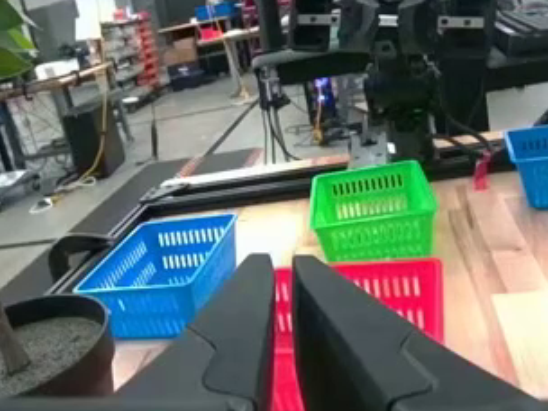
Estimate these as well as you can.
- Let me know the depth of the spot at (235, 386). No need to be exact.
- About 6 centimetres
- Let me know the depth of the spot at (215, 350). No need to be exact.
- About 7 centimetres
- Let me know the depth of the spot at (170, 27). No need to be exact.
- About 436 centimetres
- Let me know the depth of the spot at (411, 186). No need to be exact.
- About 62 centimetres
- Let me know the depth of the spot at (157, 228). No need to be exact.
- About 62 centimetres
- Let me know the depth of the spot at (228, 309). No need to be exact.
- About 8 centimetres
